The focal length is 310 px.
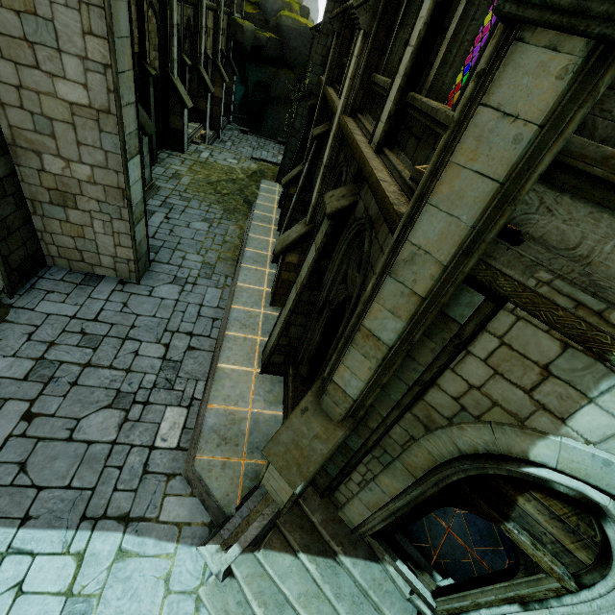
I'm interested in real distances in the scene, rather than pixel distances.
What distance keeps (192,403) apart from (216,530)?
8.63 feet

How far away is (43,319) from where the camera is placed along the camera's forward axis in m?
7.67

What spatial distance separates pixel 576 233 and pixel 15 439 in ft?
28.5

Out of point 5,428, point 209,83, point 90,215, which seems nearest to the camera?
point 5,428

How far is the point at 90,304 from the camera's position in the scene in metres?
8.40

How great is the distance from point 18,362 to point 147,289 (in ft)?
11.4

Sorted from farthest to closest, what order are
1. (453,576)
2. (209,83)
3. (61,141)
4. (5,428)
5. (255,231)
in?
(209,83) → (255,231) → (61,141) → (5,428) → (453,576)

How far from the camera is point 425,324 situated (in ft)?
9.52

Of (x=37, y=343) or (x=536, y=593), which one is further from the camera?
(x=37, y=343)

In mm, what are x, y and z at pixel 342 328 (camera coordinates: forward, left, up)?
(4242, -484, -285)

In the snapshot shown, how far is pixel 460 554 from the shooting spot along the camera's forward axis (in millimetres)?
5504

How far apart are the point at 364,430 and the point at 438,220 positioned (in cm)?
303

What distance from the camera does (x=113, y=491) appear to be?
18.1 feet

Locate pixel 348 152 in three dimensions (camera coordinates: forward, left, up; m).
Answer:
(6.09, -0.81, 3.07)

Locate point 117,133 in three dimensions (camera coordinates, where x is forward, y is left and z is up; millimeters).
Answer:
(6824, 4212, 3871)

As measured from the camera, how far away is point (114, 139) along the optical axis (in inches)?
272

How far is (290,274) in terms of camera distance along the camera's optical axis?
9055 mm

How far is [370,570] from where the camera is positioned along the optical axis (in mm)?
5078

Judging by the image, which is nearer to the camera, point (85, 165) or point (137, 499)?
point (137, 499)

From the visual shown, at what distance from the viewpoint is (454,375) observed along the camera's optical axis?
123 inches

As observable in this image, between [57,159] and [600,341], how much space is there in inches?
396

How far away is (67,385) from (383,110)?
26.6 ft

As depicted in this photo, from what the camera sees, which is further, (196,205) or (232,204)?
(232,204)
